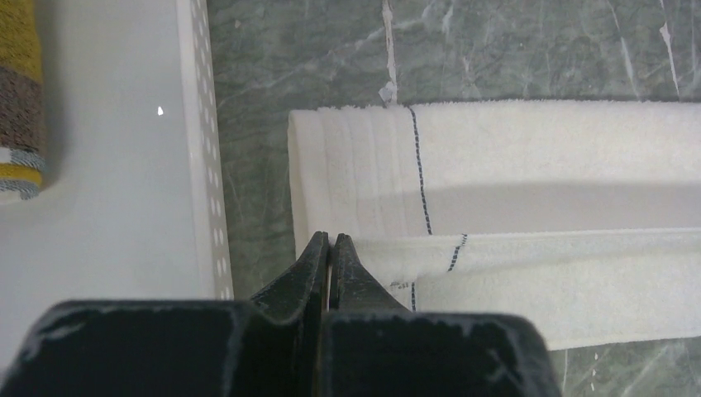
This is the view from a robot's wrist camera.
Operator: How far is the point at [331, 169] from where the picture was taken?
Robot: 216 mm from the camera.
Operator: How far is the point at [34, 217] from where the picture was taken?
Robot: 189 mm from the camera.
Operator: How far is the point at [253, 91] from where the picture was taken?
Robot: 217 mm from the camera.
Operator: How far is the point at [526, 310] from where the picture was taken?
Robot: 228 mm from the camera.
